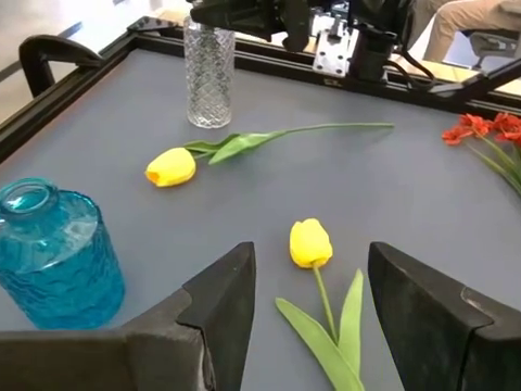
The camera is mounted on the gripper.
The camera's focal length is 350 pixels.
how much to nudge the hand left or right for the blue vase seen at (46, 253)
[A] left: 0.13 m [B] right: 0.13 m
A
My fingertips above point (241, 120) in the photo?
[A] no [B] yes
A
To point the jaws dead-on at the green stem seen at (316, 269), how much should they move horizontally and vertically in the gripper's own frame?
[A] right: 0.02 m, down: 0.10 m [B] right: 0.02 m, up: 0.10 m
A
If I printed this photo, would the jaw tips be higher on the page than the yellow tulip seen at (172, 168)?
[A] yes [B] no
B
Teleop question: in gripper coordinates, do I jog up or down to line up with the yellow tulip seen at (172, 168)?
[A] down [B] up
A
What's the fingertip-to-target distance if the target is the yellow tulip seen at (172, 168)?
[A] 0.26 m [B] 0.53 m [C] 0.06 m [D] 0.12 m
A
